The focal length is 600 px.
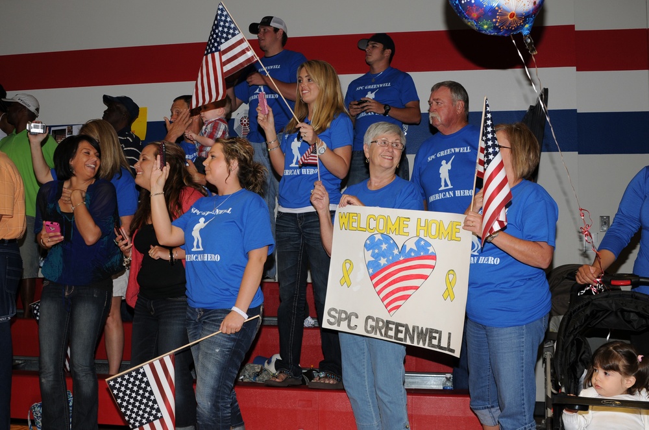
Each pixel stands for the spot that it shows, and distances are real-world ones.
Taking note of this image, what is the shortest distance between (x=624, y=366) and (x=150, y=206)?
114 inches

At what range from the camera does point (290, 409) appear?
13.9 ft

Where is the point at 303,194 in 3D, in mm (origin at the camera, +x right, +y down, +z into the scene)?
(-144, -137, 4098)

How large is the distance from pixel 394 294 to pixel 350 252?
14.5 inches

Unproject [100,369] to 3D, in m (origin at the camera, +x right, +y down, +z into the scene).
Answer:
(-1.95, 1.35, 5.25)

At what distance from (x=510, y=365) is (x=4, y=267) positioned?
3.21 meters

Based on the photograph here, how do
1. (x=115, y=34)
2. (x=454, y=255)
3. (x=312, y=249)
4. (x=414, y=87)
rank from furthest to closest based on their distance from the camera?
(x=115, y=34), (x=414, y=87), (x=312, y=249), (x=454, y=255)

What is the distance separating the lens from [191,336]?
344 centimetres

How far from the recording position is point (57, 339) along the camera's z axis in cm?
393

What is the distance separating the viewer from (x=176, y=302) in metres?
3.69

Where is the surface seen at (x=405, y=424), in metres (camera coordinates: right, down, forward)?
(0.45, 1.16, 3.33)

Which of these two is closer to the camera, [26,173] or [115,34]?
[26,173]

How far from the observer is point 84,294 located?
155 inches

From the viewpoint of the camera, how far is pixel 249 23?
255 inches

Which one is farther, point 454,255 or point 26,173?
point 26,173

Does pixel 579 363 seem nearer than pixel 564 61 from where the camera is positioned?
Yes

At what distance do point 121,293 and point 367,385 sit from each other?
238 centimetres

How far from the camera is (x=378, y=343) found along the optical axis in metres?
3.38

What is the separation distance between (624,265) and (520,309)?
3.03 meters

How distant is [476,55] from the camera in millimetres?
6027

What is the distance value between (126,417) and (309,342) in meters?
1.77

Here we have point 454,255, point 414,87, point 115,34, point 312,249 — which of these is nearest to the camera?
point 454,255

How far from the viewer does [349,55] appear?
20.6ft
